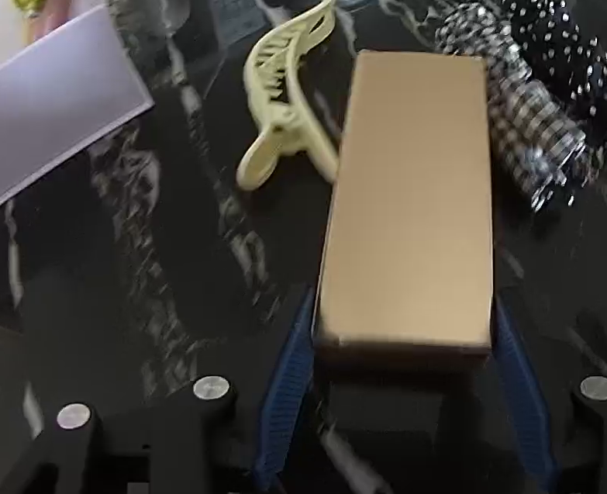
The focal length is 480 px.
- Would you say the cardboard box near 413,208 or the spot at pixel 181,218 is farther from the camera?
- The spot at pixel 181,218, I'd say.
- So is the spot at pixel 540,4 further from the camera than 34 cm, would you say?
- No
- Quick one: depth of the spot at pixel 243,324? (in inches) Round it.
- 6 in.
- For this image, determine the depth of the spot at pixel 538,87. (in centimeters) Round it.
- Its depth is about 15 cm.
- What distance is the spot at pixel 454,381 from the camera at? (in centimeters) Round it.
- Somewhere near 14 cm.
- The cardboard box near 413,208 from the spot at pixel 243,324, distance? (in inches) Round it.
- Approximately 3 in.
